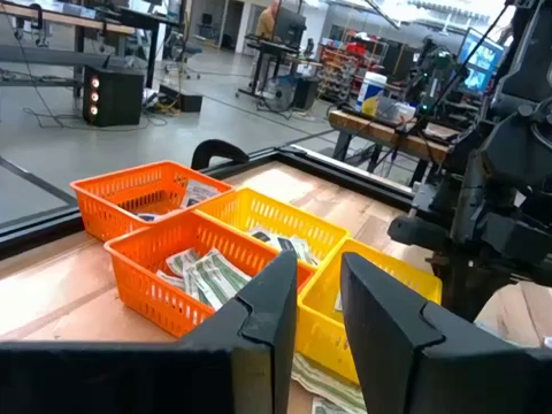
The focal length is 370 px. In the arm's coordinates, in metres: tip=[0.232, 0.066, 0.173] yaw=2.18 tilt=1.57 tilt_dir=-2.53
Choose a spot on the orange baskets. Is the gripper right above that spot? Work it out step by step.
Orange baskets: at (163, 246)
Going straight down, the gripper lands: below the picture
Offset right in the picture ≈ -0.103 m
Offset up in the picture ≈ 0.239 m
Picture right, in the arm's axes = (cos(yaw), sin(yaw)) = (cos(2.18), sin(2.18)) = (-0.572, 0.820)
Picture up, in the arm's axes = (-sin(yaw), cos(yaw)) = (-0.820, -0.572)
Move = offset right × picture right + offset up × picture up = -0.103 × (-0.572, 0.820) + 0.239 × (-0.820, -0.572) = (-0.137, -0.221) m
Target = tip + move = (0.232, 0.066) + (-0.137, -0.221) = (0.095, -0.155) m
Length of the move = √((-0.137)² + (-0.221)²) = 0.260 m
Lined up (within 0.02 m)? 0.260 ≥ 0.02, so no
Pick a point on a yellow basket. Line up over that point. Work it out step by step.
Yellow basket: at (413, 275)
Going straight down, the gripper lands: below the picture
Offset right in the picture ≈ 0.160 m
Offset up in the picture ≈ 0.261 m
Picture right, in the arm's axes = (cos(yaw), sin(yaw)) = (cos(2.18), sin(2.18)) = (-0.572, 0.820)
Picture up, in the arm's axes = (-sin(yaw), cos(yaw)) = (-0.820, -0.572)
Move = offset right × picture right + offset up × picture up = 0.160 × (-0.572, 0.820) + 0.261 × (-0.820, -0.572) = (-0.306, -0.018) m
Target = tip + move = (0.232, 0.066) + (-0.306, -0.018) = (-0.074, 0.048) m
Length of the move = √((-0.306)² + (-0.018)²) = 0.307 m
Lined up before moving (within 0.02 m)? 0.307 ≥ 0.02, so no
